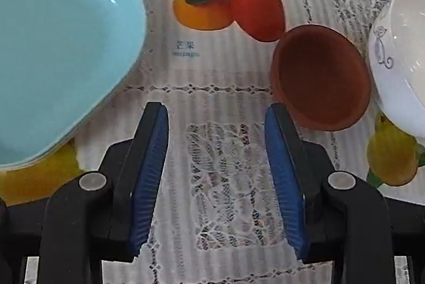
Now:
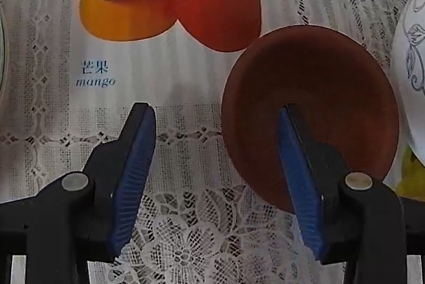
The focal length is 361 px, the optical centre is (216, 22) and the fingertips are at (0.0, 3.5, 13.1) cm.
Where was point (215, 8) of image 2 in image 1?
[257, 15]
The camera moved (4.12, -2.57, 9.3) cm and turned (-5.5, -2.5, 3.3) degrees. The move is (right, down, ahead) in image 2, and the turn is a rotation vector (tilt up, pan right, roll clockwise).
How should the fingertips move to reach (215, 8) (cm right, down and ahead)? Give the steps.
Match in image 1: (257, 15)
Lens distortion: small
With the camera's turn undone = (257, 15) rotated by (5.5, 2.5, -3.3) degrees = (272, -23)
Parallax in x = 272 − 215 = 57 px
Pixels from centre = 272 − 216 = 56 px
Depth = (focal length × move right − pixels from centre × move ahead) ÷ parallax = (361 × 4.12 − 56 × 9.3) ÷ 57 = (1487.32 − 520.8) ÷ 57 = 966.52 ÷ 57 = 17.0 cm
Right of the camera = (x − centre x) × depth ÷ focal length = (215 − 216) × 17.0 ÷ 361 = 0.0 cm
Down from the camera = (y − centre y) × depth ÷ focal length = (8 − 22) × 17.0 ÷ 361 = -0.7 cm
Offset = (right, down, depth) − fingertips = (0.0, -0.7, 17.0) − (0.0, 3.5, 13.1) = (0.0, -4.2, 3.9) cm
Would the fingertips close on that exact spot? no
